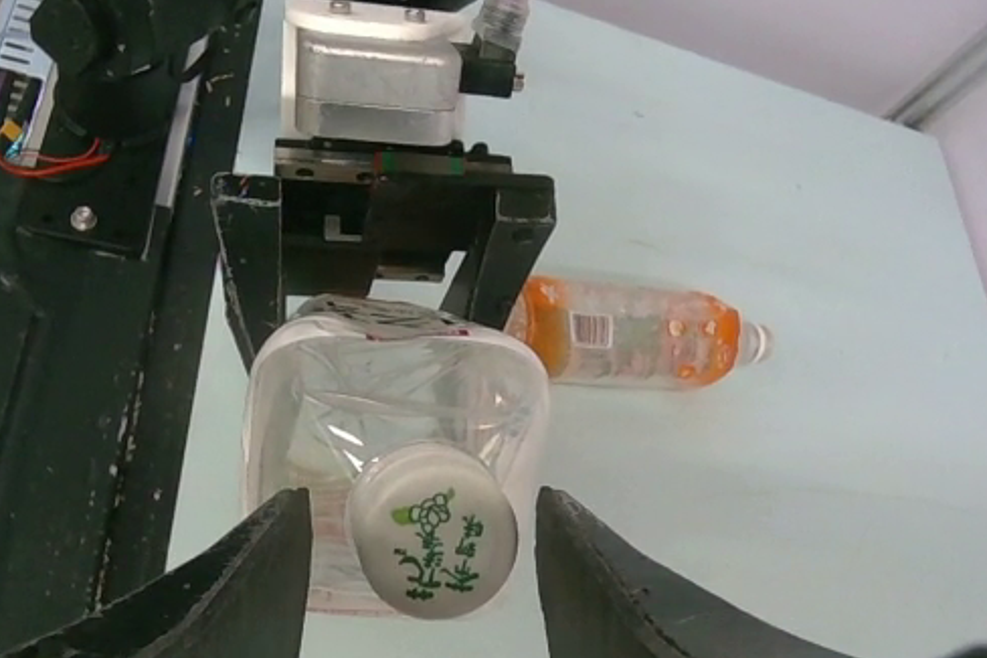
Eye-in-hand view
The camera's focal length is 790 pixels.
[request] Is it untrue that the white cap at (429, 515) is not left of the orange bottle at (601, 333)?
[reply] Yes
[request] If the camera fired its flash, would the white cap at (429, 515) catch more of that light than the orange bottle at (601, 333)?
[reply] Yes
